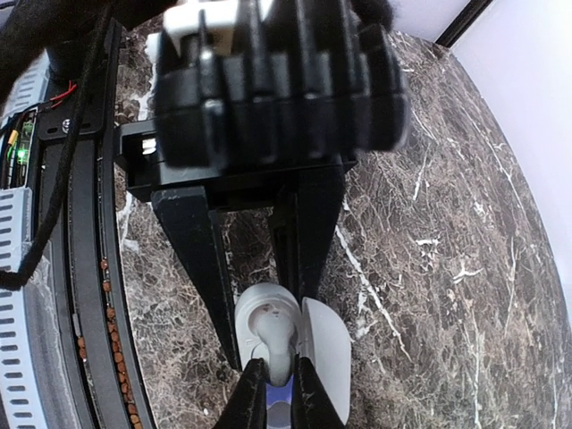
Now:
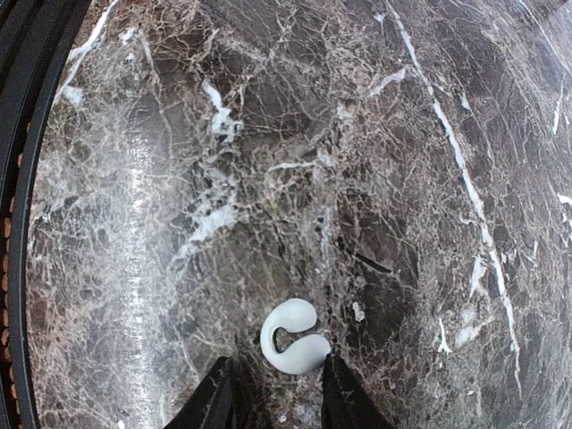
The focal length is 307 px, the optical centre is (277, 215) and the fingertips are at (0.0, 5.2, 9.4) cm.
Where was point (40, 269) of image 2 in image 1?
[145, 344]
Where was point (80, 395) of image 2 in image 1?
[181, 402]
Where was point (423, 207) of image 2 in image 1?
[325, 275]
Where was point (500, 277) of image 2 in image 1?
[376, 299]
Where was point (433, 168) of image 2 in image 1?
[329, 253]
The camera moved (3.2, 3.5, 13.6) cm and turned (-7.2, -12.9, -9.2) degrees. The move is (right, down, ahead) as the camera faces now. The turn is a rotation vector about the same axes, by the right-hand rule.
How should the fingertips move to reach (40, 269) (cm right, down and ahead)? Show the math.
In image 1: (145, 344)
Lens distortion: too large to triangulate
Depth by eye ≈ 9.7 cm
Right of the camera ≈ -9.6 cm
Down from the camera ≈ 2.2 cm
From the fingertips = (right, down, depth) - fingertips = (-9.6, 2.2, 9.7) - (0.0, 5.2, 9.4) = (-9.6, -3.0, 0.3) cm
Between the fingers? no
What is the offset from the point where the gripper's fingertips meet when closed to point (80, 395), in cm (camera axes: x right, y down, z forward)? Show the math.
In image 1: (181, 402)
Lens distortion: too large to triangulate
Depth by eye ≈ 8.9 cm
Right of the camera ≈ -7.8 cm
Down from the camera ≈ 7.1 cm
From the fingertips = (right, down, depth) - fingertips = (-7.8, 7.1, 8.9) - (0.0, 5.2, 9.4) = (-7.8, 1.9, -0.5) cm
Between the fingers? no
